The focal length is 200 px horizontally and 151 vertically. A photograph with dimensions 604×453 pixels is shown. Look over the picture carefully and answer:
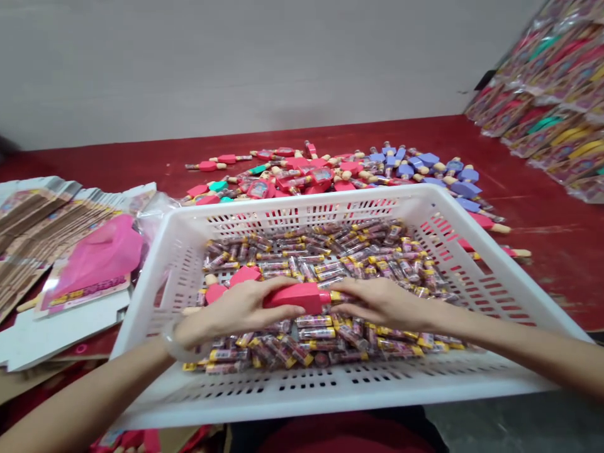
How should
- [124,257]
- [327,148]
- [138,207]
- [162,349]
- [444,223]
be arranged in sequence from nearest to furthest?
[162,349]
[444,223]
[124,257]
[138,207]
[327,148]

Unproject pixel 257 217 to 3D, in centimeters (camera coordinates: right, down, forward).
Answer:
(-11.2, -2.9, 48.0)

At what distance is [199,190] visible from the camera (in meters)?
0.69

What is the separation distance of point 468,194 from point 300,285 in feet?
2.25

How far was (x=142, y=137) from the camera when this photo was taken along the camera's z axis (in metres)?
1.32

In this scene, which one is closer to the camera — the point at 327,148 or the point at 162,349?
the point at 162,349

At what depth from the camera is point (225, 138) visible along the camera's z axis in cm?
99.4

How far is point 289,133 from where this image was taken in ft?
3.46

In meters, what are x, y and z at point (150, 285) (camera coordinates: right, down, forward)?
(-0.257, 0.132, 0.318)

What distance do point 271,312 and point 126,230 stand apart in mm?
511

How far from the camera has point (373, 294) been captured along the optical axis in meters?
0.25

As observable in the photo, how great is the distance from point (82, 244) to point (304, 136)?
1.05 metres

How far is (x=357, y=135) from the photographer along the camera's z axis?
1015 mm

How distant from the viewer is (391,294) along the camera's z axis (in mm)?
249

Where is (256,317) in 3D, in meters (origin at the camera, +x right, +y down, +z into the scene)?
(-0.053, 0.136, 0.221)

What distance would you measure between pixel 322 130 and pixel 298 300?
1129 millimetres

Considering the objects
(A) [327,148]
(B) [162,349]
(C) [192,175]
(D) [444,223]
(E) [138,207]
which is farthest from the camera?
(A) [327,148]

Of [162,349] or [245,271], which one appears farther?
[245,271]

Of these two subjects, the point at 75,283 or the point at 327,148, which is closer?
the point at 75,283

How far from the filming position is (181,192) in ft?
2.29

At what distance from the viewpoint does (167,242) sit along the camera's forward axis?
0.37 m

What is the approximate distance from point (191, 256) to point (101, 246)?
0.30m

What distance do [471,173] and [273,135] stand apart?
2.905ft
